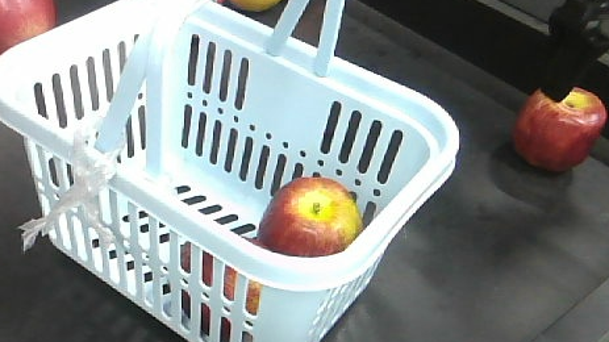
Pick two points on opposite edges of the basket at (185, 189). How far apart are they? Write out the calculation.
Physical span ≈ 24.8 cm
Endpoints: (73, 258), (376, 75)
Span in pixels = sqrt((376 - 73)^2 + (258 - 75)^2) = 354 px
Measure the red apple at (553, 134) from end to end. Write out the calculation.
Physical span ≈ 7.8 cm
Endpoints: (538, 166), (576, 89)
Span in pixels = sqrt((576 - 538)^2 + (166 - 89)^2) = 86 px
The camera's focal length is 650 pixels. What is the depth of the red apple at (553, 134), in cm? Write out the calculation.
Depth = focal length * physical span / span in pixels = 650 * 7.8 / 86 = 59.0 cm
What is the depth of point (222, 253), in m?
0.33
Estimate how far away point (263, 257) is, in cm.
32.3
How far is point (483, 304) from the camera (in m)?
0.51
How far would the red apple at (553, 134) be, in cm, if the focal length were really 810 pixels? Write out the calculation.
Depth = focal length * physical span / span in pixels = 810 * 7.8 / 86 = 73.5 cm
